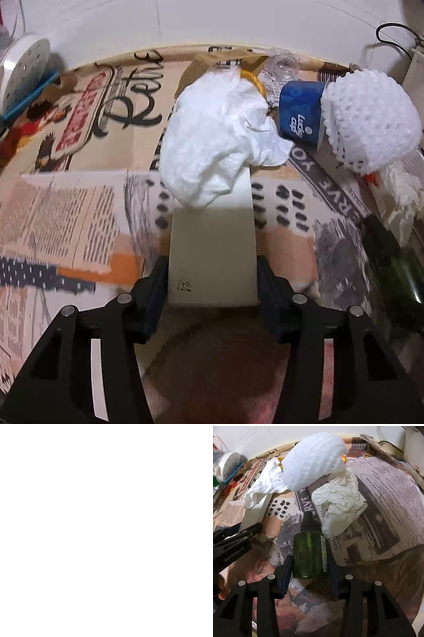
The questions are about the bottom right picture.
Question: Determine whether the green bottle at (308, 554) is positioned farther from the camera than the surface at (358, 467). Answer in JSON.
Answer: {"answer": false}

Question: what is distance between the surface at (308, 516) and the green bottle at (308, 554)
[cm] No need to be exact. Answer in JSON.
Answer: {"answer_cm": 6}

Question: What's the distance from my viewpoint to the surface at (279, 612), in cm? No need to be exact. Answer in JSON.
Answer: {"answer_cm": 11}

Question: the depth at the surface at (330, 549), in cm? No need to be exact. Answer in JSON.
Answer: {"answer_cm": 13}

